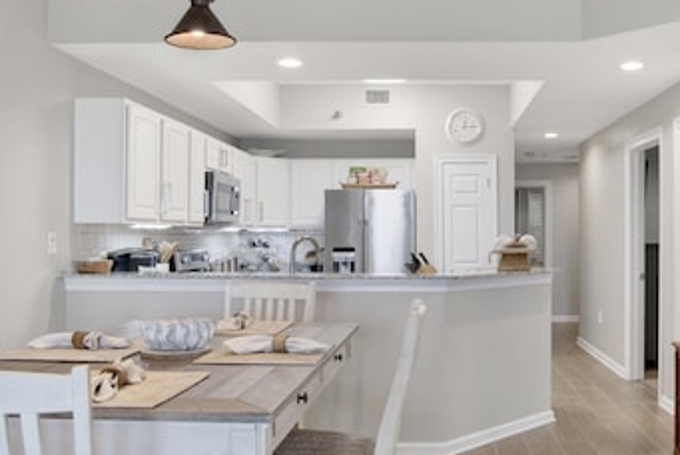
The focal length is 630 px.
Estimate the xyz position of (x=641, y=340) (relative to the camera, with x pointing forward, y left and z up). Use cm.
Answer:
(524, -270, -101)

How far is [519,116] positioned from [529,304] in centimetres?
201

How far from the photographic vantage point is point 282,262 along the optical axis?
22.5 ft

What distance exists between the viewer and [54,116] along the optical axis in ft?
12.6

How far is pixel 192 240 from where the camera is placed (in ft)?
19.7

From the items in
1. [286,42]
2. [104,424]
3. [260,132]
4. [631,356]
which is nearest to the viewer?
[104,424]

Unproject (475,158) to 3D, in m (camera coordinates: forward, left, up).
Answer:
(5.90, -1.32, 0.66)

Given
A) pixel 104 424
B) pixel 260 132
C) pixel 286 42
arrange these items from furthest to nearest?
pixel 260 132 → pixel 286 42 → pixel 104 424

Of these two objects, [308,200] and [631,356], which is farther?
[308,200]

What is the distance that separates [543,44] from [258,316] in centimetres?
209

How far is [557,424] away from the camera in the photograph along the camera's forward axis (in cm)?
404

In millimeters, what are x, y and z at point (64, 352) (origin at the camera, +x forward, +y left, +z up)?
(2234, 891, -416)

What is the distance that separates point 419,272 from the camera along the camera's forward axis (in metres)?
3.89

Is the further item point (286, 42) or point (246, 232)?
point (246, 232)

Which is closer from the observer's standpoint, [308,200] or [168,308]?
[168,308]

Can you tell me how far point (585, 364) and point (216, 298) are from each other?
158 inches

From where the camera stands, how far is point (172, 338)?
7.27 feet

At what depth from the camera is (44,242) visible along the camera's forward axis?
12.3 feet

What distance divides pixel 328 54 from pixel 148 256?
1.75 m

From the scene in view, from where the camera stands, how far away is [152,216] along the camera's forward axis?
14.0 ft

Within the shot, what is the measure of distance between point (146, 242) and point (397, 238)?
222 cm

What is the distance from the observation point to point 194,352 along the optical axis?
87.5 inches

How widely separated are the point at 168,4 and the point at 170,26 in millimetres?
114
